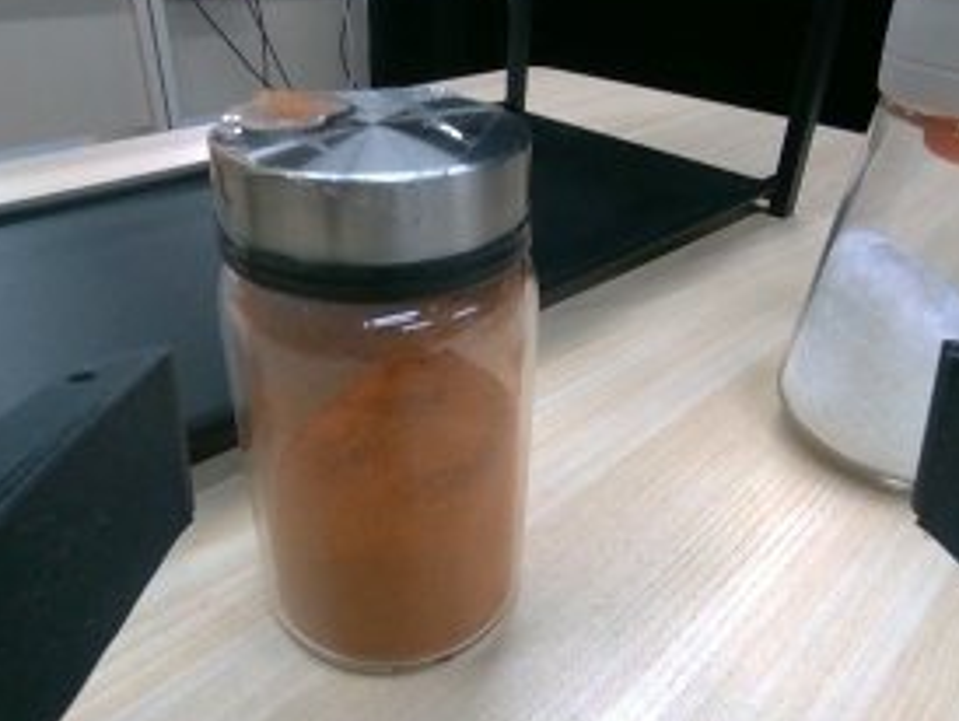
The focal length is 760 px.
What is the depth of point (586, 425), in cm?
23.2
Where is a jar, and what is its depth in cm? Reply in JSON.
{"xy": [369, 180], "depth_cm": 10.9}
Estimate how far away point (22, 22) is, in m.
1.401
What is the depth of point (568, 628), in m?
0.167
